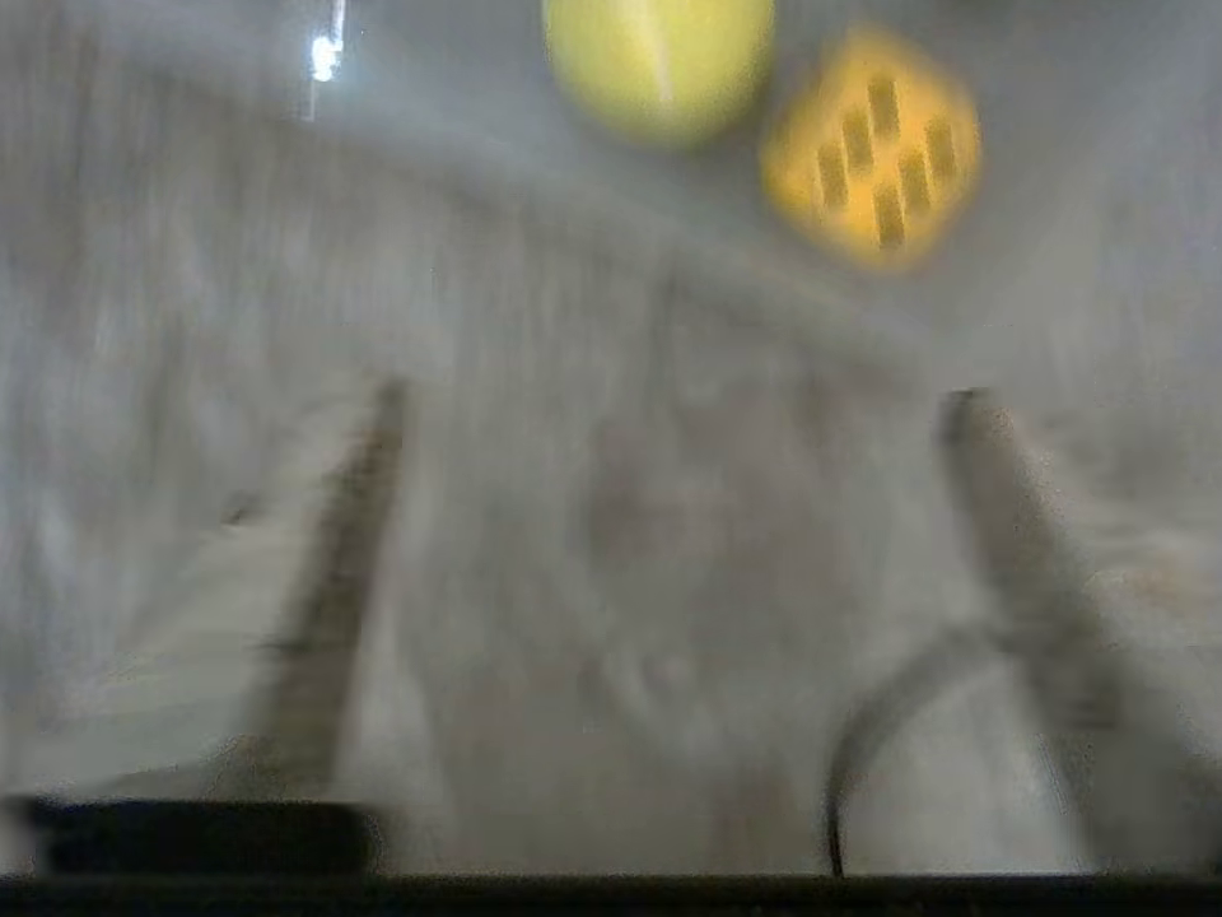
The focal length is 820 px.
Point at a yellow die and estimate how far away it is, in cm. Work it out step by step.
Location: (868, 163)
Edge pixels: (814, 236), (941, 73)
Apparent span = √((941 - 814)² + (236 - 73)²) = 207 px
Actual span ≈ 6.3 cm
Depth = focal length × actual span / apparent span = 820 × 6.3 / 207 = 25.0 cm
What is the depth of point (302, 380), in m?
0.334
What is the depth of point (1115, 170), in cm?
29.6
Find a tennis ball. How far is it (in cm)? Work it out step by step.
Location: (660, 61)
Edge pixels: (555, 73), (766, 73)
Apparent span = 766 - 555 = 211 px
Actual span ≈ 6.4 cm
Depth = focal length × actual span / apparent span = 820 × 6.4 / 211 = 24.9 cm
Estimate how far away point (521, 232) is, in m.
0.306
